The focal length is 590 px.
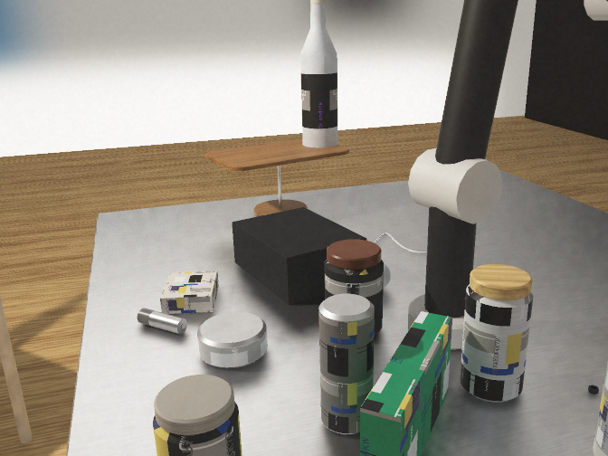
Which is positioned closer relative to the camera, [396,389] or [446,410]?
[396,389]

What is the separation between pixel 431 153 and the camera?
2.330 feet

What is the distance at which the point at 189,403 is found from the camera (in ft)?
1.58

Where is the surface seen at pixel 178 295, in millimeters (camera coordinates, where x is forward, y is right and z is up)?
(837, -176, -95)

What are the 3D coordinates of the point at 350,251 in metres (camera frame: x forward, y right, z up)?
(0.738, 0.058, -0.030)

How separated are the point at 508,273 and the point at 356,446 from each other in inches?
9.21

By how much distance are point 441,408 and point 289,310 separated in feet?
0.93

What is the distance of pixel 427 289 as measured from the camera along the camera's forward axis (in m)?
0.74

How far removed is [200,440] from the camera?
46.8 centimetres

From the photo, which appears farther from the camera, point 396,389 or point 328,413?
point 328,413

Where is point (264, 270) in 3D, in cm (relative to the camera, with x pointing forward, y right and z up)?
(90.5, -6.0, -6.6)

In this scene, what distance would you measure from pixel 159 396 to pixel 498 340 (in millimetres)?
335

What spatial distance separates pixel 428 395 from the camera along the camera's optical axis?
55.2 cm

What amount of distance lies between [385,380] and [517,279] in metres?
0.19

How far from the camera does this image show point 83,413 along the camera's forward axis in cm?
63.5

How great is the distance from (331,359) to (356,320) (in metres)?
0.05

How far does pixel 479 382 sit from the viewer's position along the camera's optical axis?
2.042 ft

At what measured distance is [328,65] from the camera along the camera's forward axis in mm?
1190

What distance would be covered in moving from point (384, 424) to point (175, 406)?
0.17m

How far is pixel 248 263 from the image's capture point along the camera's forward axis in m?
0.96
